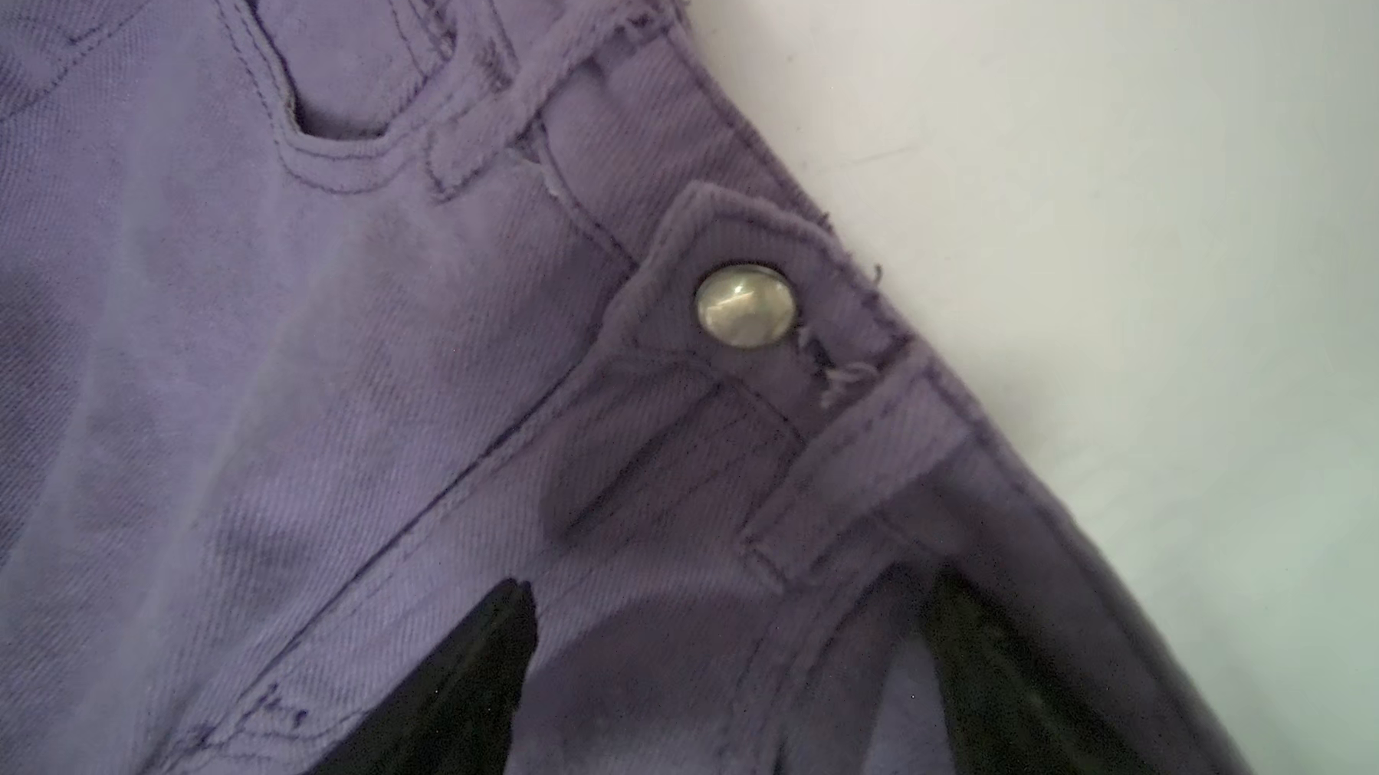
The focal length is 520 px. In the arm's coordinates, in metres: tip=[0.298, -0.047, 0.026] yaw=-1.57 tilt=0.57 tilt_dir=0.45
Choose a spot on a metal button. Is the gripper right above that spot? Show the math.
Metal button: at (744, 304)
Going straight down, the gripper lands at: (738, 599)
Offset right in the picture ≈ 0.003 m
Offset up in the picture ≈ 0.052 m
Picture right, in the arm's axes = (cos(yaw), sin(yaw)) = (cos(-1.57), sin(-1.57)) = (0.001, -1.000)
Picture up, in the arm's axes = (-sin(yaw), cos(yaw)) = (1.000, 0.001)
Move = offset right × picture right + offset up × picture up = 0.003 × (0.001, -1.000) + 0.052 × (1.000, 0.001) = (0.052, -0.003) m
Target = tip + move = (0.298, -0.047) + (0.052, -0.003) = (0.350, -0.050) m
Length of the move = √(0.052² + (-0.003)²) = 0.052 m
Lined up (within 0.02 m)? 0.052 ≥ 0.02, so no
